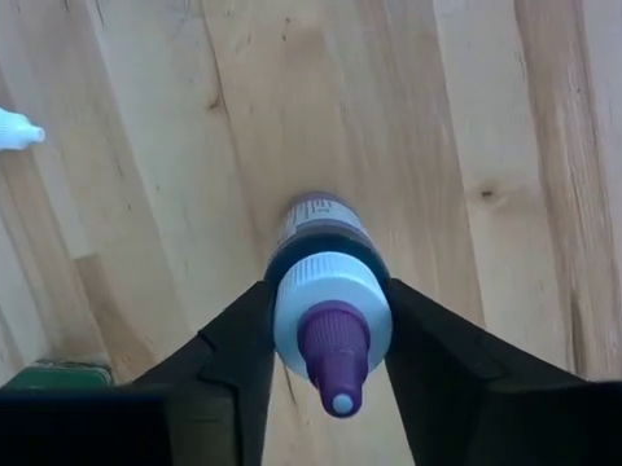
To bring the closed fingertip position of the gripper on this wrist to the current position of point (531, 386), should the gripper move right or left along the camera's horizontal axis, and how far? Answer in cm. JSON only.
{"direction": "right", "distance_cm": 2.3}

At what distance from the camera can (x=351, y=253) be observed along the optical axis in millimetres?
99

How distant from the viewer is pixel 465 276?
18.8cm

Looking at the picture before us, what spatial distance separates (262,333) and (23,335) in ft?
0.587

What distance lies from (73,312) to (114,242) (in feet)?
0.139

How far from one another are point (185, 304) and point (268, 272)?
10.5cm

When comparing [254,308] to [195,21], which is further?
[195,21]

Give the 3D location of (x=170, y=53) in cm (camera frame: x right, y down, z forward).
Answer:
(-5.7, -7.3, 16.8)

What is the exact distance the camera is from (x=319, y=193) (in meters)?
0.180

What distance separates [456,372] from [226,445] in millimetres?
36

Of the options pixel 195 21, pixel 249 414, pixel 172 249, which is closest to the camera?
pixel 249 414

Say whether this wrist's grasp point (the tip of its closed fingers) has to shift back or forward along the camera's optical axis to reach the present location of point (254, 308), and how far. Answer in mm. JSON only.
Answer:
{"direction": "back", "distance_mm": 23}

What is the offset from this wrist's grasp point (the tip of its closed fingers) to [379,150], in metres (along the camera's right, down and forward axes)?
(0.022, -0.053, 0.067)

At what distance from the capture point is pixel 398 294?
0.095 meters

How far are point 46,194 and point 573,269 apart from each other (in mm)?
236

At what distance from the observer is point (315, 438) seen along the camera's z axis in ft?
0.687

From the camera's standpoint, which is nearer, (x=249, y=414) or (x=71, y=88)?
(x=249, y=414)

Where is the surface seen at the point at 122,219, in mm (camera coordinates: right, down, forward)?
(-85, -6, 185)

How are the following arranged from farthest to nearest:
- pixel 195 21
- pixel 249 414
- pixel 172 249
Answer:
pixel 172 249 → pixel 195 21 → pixel 249 414

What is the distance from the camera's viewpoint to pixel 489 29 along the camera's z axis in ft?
0.541

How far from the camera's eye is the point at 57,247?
18.8 centimetres

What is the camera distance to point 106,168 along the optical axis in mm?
179

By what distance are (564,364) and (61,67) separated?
0.259m

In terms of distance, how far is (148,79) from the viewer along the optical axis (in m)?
0.171

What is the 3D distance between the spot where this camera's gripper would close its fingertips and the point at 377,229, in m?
0.080

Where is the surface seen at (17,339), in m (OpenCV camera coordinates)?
(-0.144, 0.053, 0.199)
